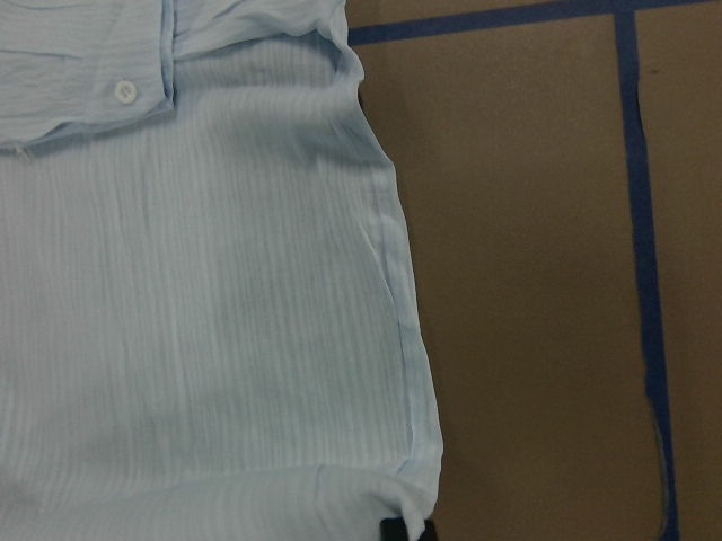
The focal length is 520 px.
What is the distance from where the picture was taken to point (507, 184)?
0.856ft

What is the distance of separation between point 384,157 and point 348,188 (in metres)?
0.025

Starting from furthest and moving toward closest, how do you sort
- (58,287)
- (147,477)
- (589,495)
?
(58,287), (147,477), (589,495)

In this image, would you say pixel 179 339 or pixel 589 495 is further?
pixel 179 339

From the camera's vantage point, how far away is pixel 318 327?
10.56 inches

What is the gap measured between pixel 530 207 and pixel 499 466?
12.6cm

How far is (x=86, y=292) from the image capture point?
292mm

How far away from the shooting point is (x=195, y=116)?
29.2 cm

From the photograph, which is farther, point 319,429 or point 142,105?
point 142,105

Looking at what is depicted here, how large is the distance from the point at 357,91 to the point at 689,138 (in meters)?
0.163

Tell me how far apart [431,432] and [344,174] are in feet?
0.451

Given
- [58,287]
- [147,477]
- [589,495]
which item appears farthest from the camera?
[58,287]

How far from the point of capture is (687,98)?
0.251m

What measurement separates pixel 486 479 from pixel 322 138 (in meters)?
0.189

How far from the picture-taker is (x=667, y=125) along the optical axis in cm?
25.1

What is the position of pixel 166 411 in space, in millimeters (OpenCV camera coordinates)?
(-104, 76, 277)

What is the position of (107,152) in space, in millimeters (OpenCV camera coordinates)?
(-146, -67, 299)

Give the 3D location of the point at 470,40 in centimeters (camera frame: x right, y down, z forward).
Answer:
(5.7, -12.0, 27.2)

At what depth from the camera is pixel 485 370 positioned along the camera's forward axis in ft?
0.829

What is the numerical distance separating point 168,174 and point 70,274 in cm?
8.0

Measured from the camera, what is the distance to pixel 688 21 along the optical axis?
0.254 meters

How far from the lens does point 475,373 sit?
253 millimetres

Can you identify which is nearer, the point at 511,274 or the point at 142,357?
the point at 511,274
